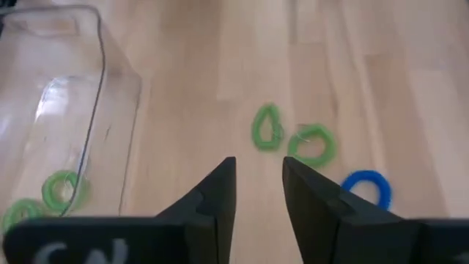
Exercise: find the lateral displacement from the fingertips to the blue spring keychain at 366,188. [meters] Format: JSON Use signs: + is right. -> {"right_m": 0.135}
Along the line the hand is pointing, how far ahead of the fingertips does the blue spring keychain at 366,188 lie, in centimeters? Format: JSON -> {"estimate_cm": 12.3}
